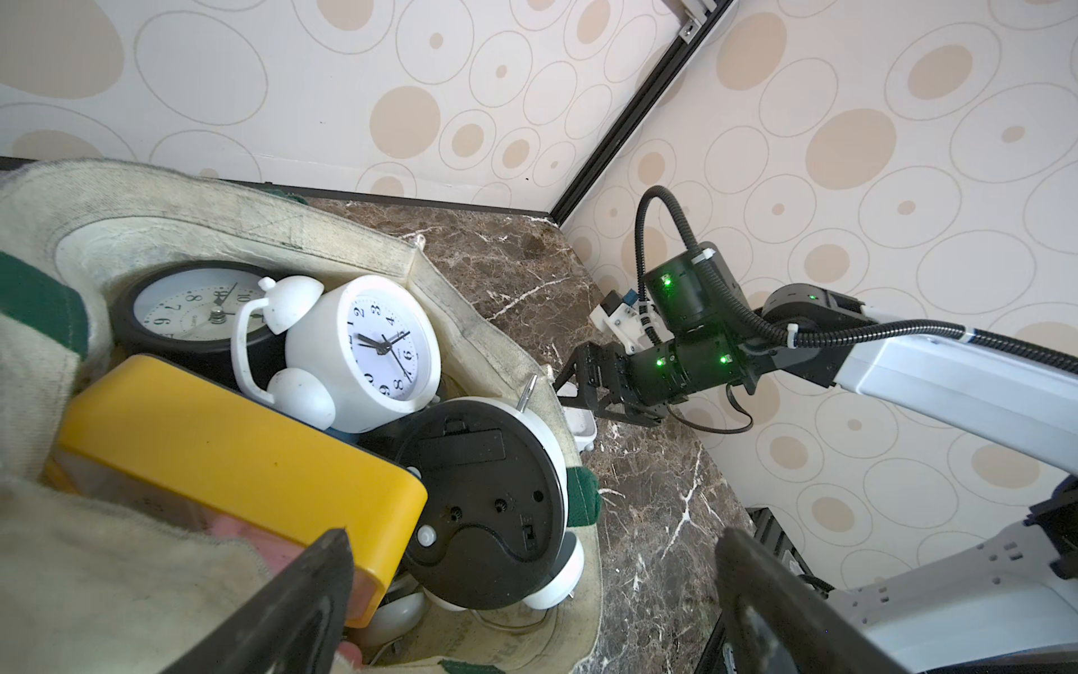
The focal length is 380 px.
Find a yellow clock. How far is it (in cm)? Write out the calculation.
Location: (234, 456)
Endpoints: (101, 378), (399, 560)
Size in pixels = sqrt((399 - 101)**2 + (560 - 378)**2) = 349 px
Real size ~ 13.7 cm
Distance = focal length * real size / size in pixels = 380 * 13.7 / 349 = 14.9 cm
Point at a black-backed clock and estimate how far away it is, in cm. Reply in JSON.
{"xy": [484, 495], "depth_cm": 22.3}
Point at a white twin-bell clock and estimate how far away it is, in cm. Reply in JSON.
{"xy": [374, 344], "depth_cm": 22.9}
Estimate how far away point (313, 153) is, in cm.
50.4
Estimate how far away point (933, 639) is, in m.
0.315
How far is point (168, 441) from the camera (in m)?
0.144
